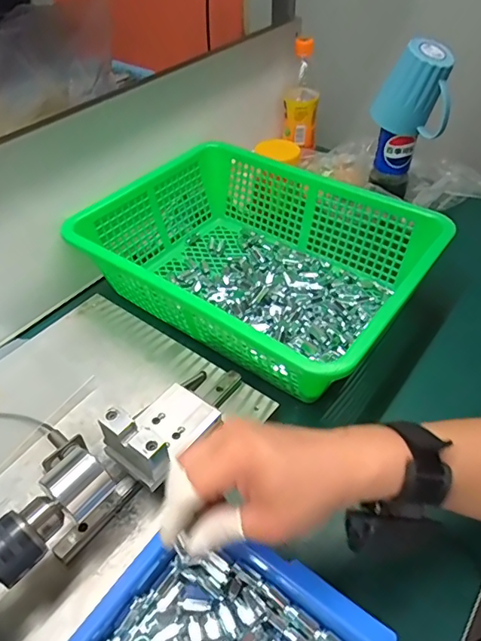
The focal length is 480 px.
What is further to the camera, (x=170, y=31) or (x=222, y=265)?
(x=170, y=31)

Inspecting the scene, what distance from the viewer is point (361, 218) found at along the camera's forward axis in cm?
65.2

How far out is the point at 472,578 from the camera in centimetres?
40.8

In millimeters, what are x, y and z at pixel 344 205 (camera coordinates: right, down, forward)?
(142, -157, 659)

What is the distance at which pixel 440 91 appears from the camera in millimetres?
662

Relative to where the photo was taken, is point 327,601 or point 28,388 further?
point 28,388

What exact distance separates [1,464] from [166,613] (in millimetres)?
212

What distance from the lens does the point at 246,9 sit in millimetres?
1426

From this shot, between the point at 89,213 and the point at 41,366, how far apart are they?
0.671 ft

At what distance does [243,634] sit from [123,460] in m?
0.17

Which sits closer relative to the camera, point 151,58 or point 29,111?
point 29,111

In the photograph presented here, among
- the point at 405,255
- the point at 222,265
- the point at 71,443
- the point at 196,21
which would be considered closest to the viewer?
the point at 71,443

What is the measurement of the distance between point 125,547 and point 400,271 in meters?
0.47

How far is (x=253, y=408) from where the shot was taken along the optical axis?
0.51 metres

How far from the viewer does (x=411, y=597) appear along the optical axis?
429 millimetres

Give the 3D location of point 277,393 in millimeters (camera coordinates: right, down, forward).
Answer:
(42, 83, 548)

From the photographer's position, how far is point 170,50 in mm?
1518

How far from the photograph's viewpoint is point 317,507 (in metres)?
0.33

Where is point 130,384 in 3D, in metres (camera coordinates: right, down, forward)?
(-0.121, 0.070, 0.528)

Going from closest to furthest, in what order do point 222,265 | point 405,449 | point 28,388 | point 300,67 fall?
point 405,449 → point 28,388 → point 222,265 → point 300,67

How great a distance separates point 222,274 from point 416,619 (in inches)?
18.14

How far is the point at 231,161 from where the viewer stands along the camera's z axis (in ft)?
2.43

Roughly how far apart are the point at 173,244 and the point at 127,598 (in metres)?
0.49
